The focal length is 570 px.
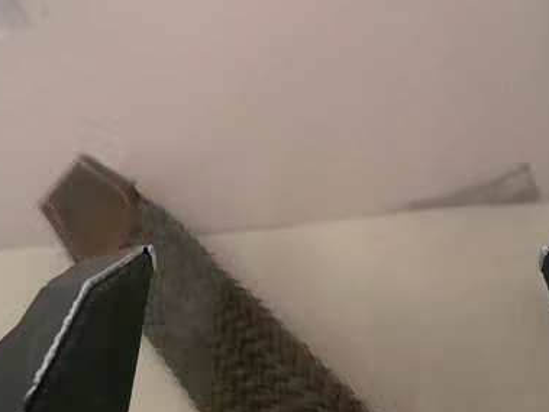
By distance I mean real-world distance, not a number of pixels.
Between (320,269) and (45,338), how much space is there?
0.320 feet

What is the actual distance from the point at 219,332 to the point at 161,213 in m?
0.044

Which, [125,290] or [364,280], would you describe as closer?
[125,290]

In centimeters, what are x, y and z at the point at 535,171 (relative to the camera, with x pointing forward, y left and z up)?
(15.6, -7.3, 1.0)

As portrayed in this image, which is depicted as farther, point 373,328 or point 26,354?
point 373,328

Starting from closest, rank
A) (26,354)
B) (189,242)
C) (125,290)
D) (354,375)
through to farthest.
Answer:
(26,354)
(125,290)
(354,375)
(189,242)

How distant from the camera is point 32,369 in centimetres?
6.3

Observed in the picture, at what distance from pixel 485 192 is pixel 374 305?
46 millimetres

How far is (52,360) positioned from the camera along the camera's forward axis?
0.209 ft

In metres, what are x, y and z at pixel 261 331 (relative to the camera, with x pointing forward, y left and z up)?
(0.138, 0.003, -0.030)

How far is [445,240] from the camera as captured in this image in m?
0.150

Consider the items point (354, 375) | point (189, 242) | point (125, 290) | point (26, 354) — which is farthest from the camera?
point (189, 242)

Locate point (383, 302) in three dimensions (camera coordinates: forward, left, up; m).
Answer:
(0.142, -0.027, -0.024)

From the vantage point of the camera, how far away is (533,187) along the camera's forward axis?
152 mm

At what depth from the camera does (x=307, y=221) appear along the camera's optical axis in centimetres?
16.9

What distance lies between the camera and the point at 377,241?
0.513ft

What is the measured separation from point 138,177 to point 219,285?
0.237 ft

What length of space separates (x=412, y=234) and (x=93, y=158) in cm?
12.8

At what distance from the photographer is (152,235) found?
16.4cm

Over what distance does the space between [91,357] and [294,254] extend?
0.310 ft

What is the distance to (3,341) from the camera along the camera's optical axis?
6.7 centimetres

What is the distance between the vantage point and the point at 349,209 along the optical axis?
168mm
